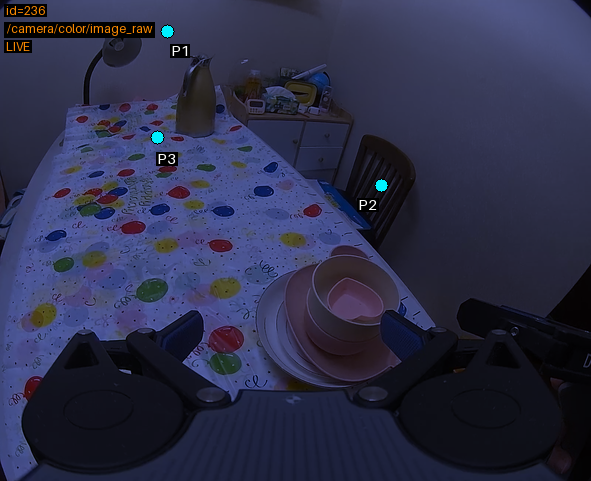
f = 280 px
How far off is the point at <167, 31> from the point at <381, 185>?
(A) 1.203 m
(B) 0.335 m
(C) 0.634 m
A
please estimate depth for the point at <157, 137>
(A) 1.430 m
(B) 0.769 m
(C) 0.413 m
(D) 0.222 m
B
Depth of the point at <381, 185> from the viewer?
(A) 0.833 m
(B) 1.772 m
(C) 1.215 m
C
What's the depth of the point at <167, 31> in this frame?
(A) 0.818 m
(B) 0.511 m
A
